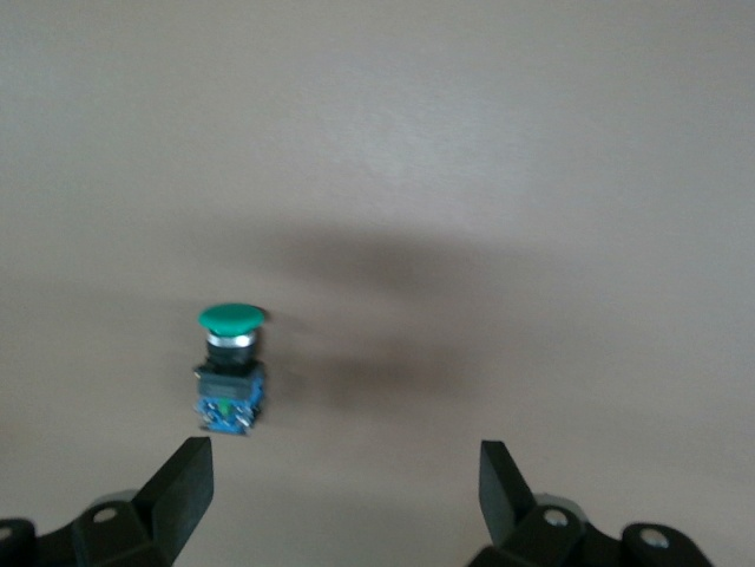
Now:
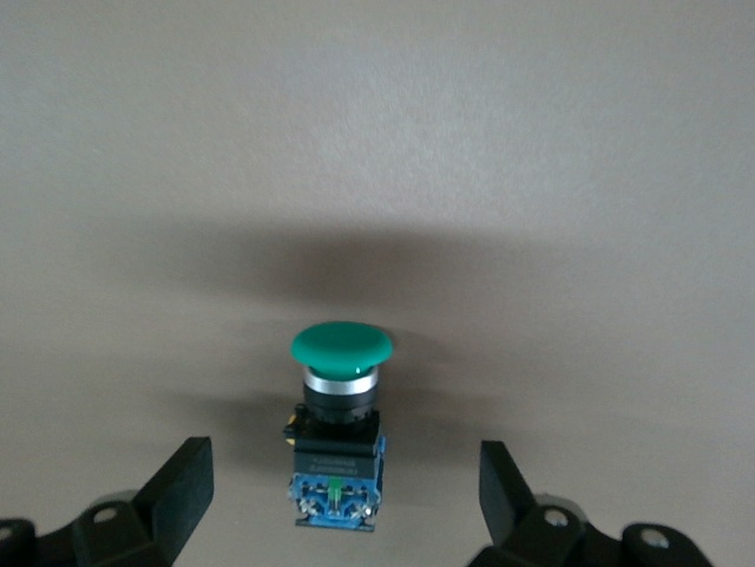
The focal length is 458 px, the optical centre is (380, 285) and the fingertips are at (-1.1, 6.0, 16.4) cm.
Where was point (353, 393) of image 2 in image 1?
[235, 347]
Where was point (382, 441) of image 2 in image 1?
[260, 378]
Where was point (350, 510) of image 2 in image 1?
[235, 422]
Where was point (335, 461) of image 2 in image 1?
[223, 389]
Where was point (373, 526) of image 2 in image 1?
[250, 434]
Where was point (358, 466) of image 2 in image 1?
[237, 392]
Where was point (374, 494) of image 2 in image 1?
[247, 411]
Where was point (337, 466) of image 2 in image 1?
[225, 392]
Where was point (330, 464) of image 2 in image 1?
[220, 391]
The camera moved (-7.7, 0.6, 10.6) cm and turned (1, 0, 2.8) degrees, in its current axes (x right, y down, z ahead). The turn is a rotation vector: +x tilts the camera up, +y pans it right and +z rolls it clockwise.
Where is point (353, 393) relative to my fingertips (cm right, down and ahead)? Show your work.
Match in image 1: (235, 347)
Lens distortion: small
Without the rotation = (235, 347) rotated by (-1, 0, -2.8) degrees = (238, 362)
Disparity in x = 238 - 353 = -115 px
Pixels from centre = 238 - 380 = -142 px
Depth = (focal length · move right - pixels from centre · move ahead) / disparity = (458 · (-7.7) - (-142) · 10.6) / (-115) = (-3526.6 - (-1505.2)) / (-115) = -2021.4 / (-115) = 17.6 cm
Right of the camera = (x - centre x) · depth / focal length = (353 - 380) · 17.6 / 458 = -1.0 cm
Down from the camera = (y - centre y) · depth / focal length = (393 - 285) · 17.6 / 458 = 4.2 cm
Offset = (right, down, depth) - fingertips = (-1.0, 4.2, 17.6) - (-1.1, 6.0, 16.4) = (0.1, -1.8, 1.2) cm
Is that point where the fingertips would close? maybe
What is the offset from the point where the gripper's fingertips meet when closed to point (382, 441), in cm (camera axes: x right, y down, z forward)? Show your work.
Match in image 1: (260, 378)
Lens distortion: small
Without the rotation = (260, 378) rotated by (-1, 0, -2.8) degrees = (264, 392)
Disparity in x = 264 - 382 = -118 px
Pixels from centre = 264 - 380 = -116 px
Depth = (focal length · move right - pixels from centre · move ahead) / disparity = (458 · (-7.7) - (-116) · 10.6) / (-118) = (-3526.6 - (-1229.6)) / (-118) = -2297 / (-118) = 19.5 cm
Right of the camera = (x - centre x) · depth / focal length = (382 - 380) · 19.5 / 458 = 0.1 cm
Down from the camera = (y - centre y) · depth / focal length = (441 - 285) · 19.5 / 458 = 6.6 cm
Offset = (right, down, depth) - fingertips = (0.1, 6.6, 19.5) - (-1.1, 6.0, 16.4) = (1.2, 0.6, 3.1) cm
Is that point where the fingertips would close? no
